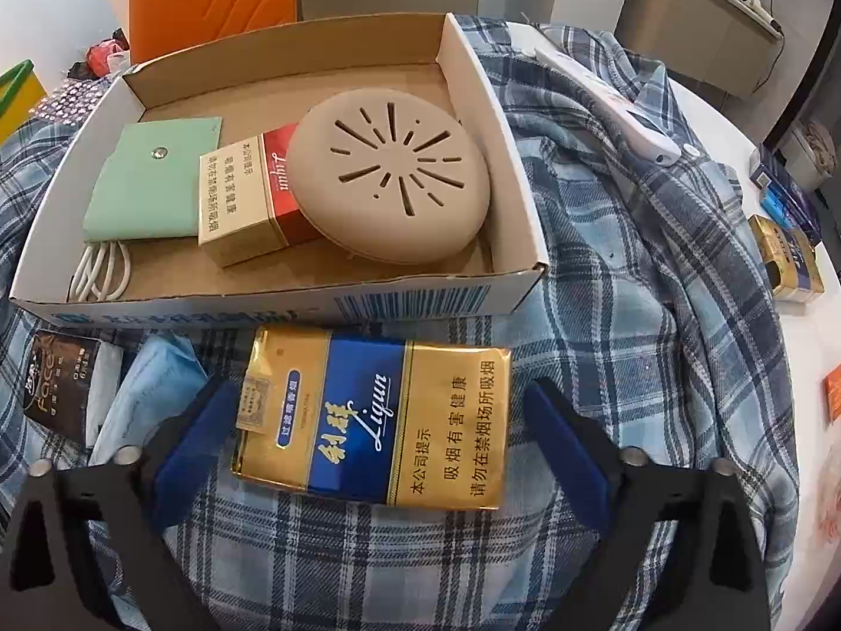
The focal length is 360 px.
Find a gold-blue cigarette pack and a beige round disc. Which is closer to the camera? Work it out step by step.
Gold-blue cigarette pack: pixel (376, 416), depth ≈ 10.4 cm
Beige round disc: pixel (393, 174), depth ≈ 12.8 cm
Comparison: 10.4 < 12.8
Closer: gold-blue cigarette pack
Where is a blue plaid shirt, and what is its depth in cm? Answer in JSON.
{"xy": [646, 292], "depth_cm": 12.5}
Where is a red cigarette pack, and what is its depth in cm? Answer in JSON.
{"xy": [246, 198], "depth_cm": 14.1}
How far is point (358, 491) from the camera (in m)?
0.094
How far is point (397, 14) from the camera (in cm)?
18.1
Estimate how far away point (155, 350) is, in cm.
10.5
